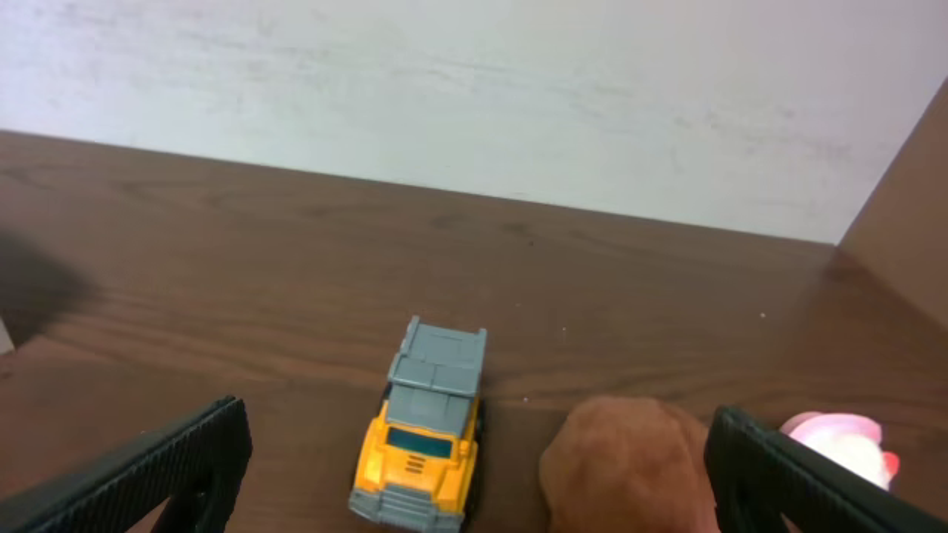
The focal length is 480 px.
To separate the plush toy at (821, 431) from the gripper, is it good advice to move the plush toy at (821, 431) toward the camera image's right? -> Yes.
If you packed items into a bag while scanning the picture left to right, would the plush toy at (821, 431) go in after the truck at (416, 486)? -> Yes.
